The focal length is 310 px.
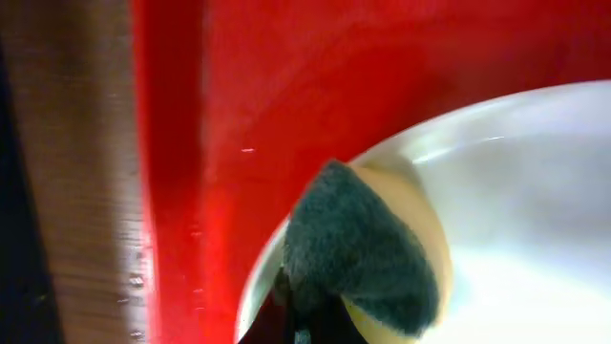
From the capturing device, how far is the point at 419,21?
0.089 meters

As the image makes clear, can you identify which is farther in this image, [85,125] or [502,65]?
[85,125]

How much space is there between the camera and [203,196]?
0.392 feet

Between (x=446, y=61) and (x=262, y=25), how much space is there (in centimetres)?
5.7

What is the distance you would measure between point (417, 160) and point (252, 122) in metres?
0.056

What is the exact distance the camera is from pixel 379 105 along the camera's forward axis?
0.098 metres

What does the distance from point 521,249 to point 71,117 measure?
0.172 meters

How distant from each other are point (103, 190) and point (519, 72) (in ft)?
0.515

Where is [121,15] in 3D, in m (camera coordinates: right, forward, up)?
(-0.065, 0.108, 0.055)

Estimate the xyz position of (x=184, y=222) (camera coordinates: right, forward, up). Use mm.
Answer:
(-49, 125, -20)

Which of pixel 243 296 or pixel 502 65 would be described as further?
pixel 243 296

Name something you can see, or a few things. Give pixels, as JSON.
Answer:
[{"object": "sponge", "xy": [368, 252]}]

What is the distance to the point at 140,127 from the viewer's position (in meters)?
0.117

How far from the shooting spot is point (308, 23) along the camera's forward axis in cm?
9.5

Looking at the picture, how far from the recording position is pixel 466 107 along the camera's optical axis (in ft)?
0.303

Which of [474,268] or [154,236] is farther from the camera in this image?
[154,236]

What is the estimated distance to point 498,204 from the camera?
95 mm

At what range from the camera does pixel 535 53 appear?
0.280 ft
